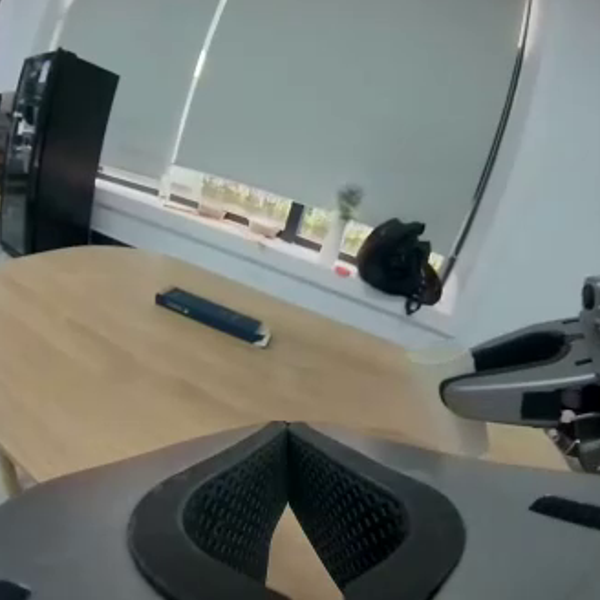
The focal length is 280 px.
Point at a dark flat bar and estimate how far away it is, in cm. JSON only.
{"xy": [211, 315], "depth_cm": 39.6}
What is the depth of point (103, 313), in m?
0.337
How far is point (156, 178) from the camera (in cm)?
162.8
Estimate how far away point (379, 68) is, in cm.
115.7
